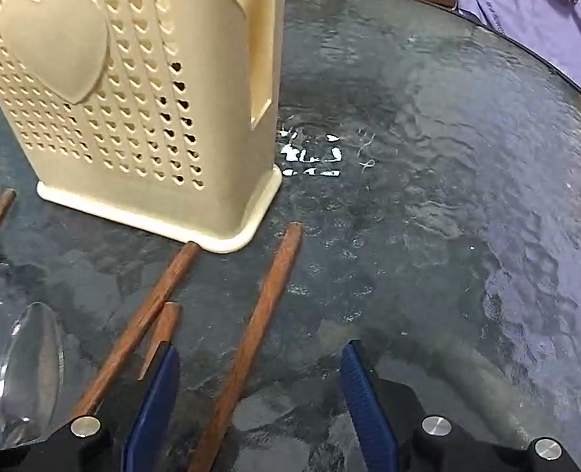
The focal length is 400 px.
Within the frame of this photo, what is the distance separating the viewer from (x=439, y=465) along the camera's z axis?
0.065 metres

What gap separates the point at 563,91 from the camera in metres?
0.329

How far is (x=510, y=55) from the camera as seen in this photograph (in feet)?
1.218

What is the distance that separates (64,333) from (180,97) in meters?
0.110

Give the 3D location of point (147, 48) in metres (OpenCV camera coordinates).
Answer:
(-0.043, -0.058, 0.107)

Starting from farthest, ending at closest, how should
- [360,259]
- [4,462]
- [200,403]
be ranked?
[360,259]
[200,403]
[4,462]

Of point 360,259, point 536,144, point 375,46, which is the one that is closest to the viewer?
point 360,259

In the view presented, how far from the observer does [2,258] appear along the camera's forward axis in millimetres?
171

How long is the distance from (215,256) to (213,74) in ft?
0.288

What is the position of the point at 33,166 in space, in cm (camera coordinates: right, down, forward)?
(-13.8, -3.9, 18.2)

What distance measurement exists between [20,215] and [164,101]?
13.3 cm

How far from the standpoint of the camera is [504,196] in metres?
0.214

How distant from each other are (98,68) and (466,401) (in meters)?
0.183

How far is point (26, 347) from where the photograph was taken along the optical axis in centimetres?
14.1

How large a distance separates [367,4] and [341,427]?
0.481m

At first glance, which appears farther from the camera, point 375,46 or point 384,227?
point 375,46

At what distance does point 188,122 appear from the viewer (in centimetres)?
13.0

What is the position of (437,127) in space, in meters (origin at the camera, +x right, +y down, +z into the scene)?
(0.102, -0.075, 0.255)

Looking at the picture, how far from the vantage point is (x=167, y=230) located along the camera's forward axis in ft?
0.585

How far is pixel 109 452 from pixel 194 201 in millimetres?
111

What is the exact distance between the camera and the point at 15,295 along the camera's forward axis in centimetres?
15.7

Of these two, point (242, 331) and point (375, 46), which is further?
point (375, 46)

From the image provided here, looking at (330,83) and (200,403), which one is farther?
(330,83)
